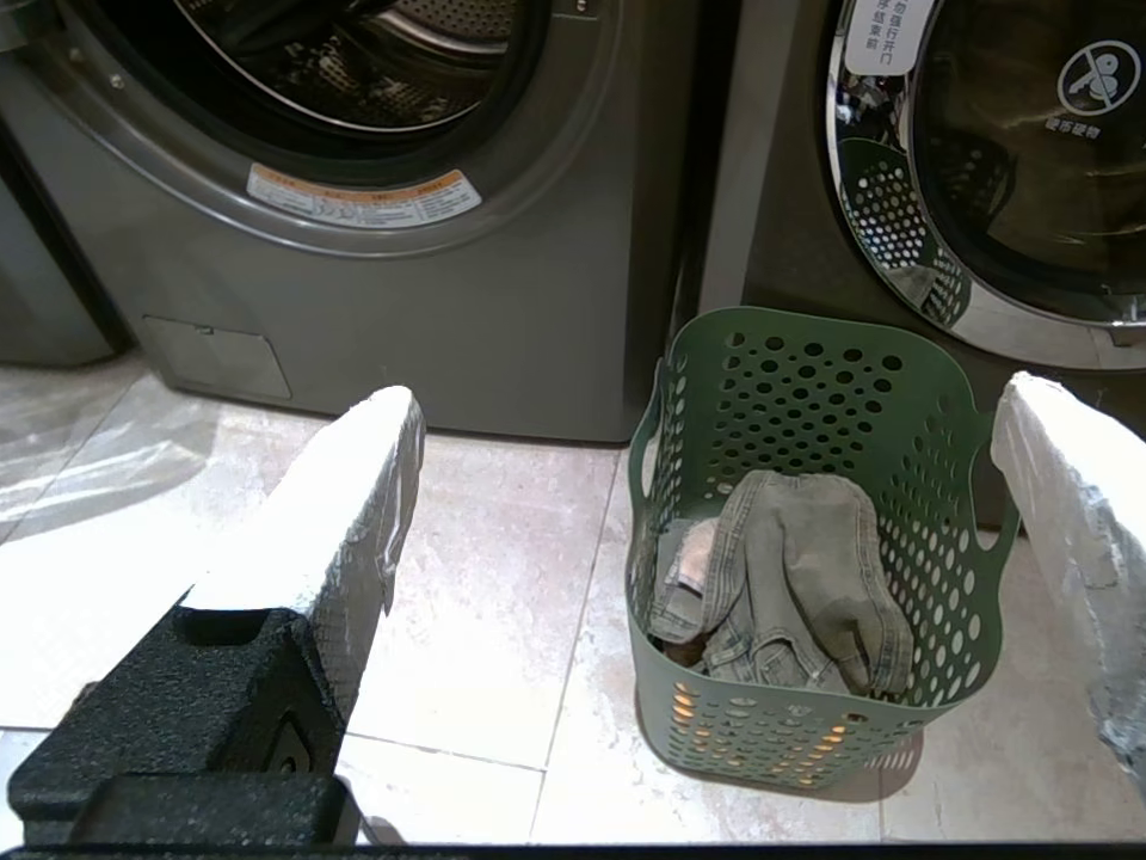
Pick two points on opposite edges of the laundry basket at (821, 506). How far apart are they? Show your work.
True size: about 45.2 cm
Edge pixels: (781, 785), (848, 323)
Size in pixels = sqrt((848 - 781)^2 + (785 - 323)^2) = 467 px
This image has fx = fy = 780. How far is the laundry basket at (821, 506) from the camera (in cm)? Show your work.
Distance = focal length * true size / size in pixels = 780 * 45.2 / 467 = 75.5 cm
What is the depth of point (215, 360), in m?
0.97
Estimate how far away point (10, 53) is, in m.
0.69
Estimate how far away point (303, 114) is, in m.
0.83
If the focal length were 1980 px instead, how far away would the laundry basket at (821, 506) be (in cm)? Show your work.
Distance = focal length * true size / size in pixels = 1980 * 45.2 / 467 = 191.6 cm
